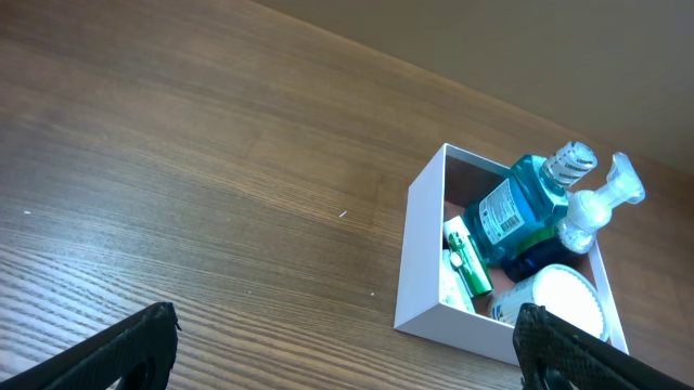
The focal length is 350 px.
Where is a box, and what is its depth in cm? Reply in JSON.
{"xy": [459, 178], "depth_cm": 43.5}
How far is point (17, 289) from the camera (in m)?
0.28
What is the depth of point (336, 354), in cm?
32.7
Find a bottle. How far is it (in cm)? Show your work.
Location: (524, 206)
Endpoints: (510, 173), (554, 224)
Size in the image = sqrt((554 - 510)^2 + (224 - 173)^2) = 67 px
True size ≈ 7.0 cm
Distance from the camera = focal length * true size / size in the image = 350 * 7.0 / 67 = 36.6 cm
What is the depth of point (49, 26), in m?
0.44
